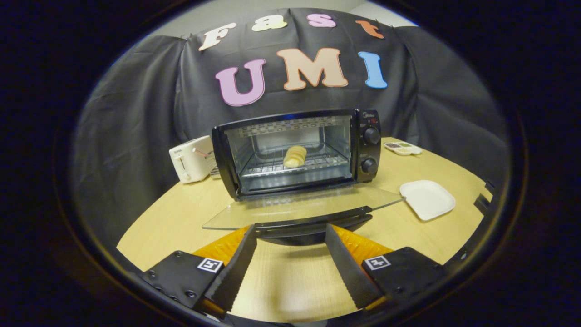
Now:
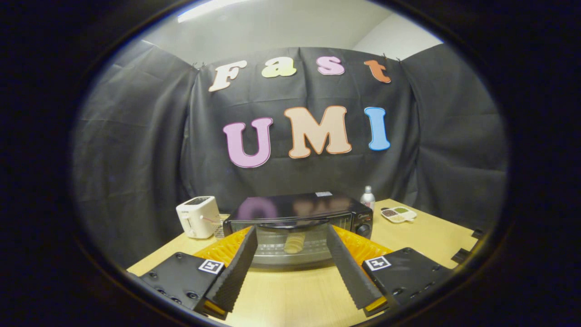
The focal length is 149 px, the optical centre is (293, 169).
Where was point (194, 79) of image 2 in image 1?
[183, 46]
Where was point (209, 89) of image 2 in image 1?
[199, 49]
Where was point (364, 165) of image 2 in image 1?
[362, 99]
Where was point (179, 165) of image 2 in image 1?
[173, 119]
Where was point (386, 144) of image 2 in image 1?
[384, 84]
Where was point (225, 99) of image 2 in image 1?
[215, 52]
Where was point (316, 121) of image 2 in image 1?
[310, 59]
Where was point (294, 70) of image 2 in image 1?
[284, 23]
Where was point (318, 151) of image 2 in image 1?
[314, 83]
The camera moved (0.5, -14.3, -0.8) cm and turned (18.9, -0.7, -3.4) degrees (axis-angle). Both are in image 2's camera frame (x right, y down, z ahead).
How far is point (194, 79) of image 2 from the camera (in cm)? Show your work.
Same point in image 1: (183, 46)
Lens distortion: too large to triangulate
Estimated depth ~ 79.3 cm
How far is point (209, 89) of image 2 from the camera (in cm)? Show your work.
Same point in image 1: (199, 49)
Lens distortion: too large to triangulate
Estimated depth ~ 79.8 cm
